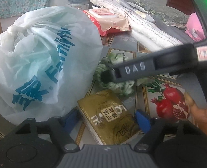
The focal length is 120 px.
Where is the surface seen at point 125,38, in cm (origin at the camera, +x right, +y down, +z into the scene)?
(6.2, -13.4, 33.8)

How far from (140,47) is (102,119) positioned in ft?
0.821

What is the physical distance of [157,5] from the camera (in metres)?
0.582

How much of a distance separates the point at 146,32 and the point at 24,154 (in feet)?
1.193

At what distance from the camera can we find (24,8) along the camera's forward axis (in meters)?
1.183

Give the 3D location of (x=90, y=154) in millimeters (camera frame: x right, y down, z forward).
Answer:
(-7, 36, 56)

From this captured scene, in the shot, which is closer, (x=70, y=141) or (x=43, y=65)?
(x=70, y=141)

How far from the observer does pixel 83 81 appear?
0.488 ft

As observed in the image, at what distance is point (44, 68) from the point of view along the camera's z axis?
0.121m

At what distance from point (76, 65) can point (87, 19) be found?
11.2 cm

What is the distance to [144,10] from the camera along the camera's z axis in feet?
1.656

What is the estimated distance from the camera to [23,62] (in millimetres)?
116

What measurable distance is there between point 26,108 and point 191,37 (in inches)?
25.24

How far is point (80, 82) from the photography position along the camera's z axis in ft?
0.474

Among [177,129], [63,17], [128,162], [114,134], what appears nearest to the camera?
[128,162]

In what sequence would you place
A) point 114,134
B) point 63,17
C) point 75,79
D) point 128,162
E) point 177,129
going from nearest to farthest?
point 128,162 < point 177,129 < point 114,134 < point 75,79 < point 63,17

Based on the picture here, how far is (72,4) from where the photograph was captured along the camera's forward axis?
4.391 ft

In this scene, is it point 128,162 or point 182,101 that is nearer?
point 128,162

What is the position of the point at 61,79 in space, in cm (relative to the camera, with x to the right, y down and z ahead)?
(-4.5, -0.4, 12.5)

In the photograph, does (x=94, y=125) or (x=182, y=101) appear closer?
(x=94, y=125)

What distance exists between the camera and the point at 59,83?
4.90 inches

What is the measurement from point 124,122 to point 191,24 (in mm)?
591

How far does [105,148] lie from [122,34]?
356mm
